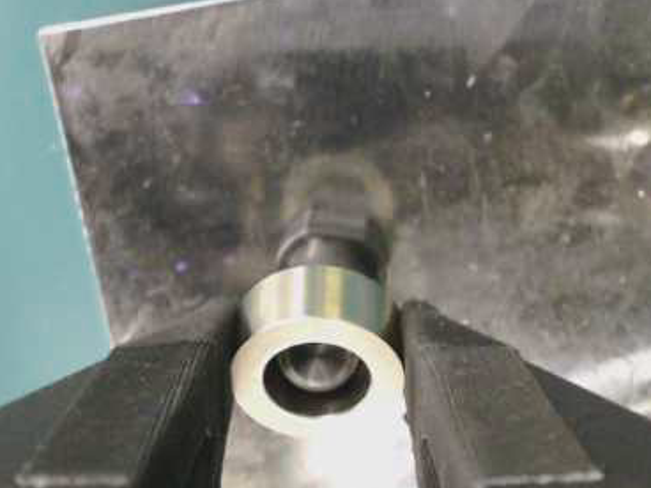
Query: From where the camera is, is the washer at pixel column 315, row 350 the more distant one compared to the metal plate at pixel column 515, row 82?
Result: No
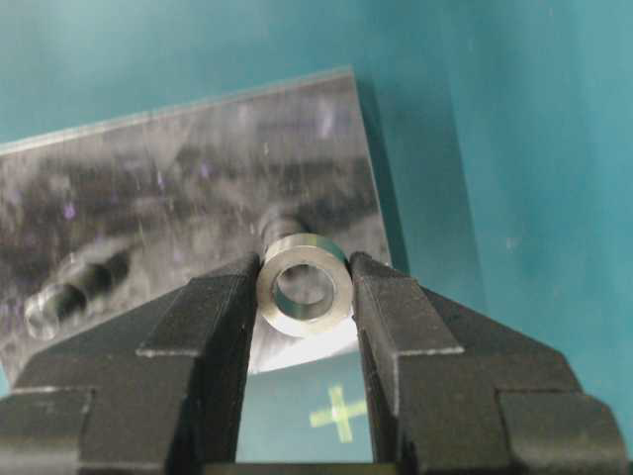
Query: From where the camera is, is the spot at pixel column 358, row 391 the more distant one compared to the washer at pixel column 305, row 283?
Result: Yes
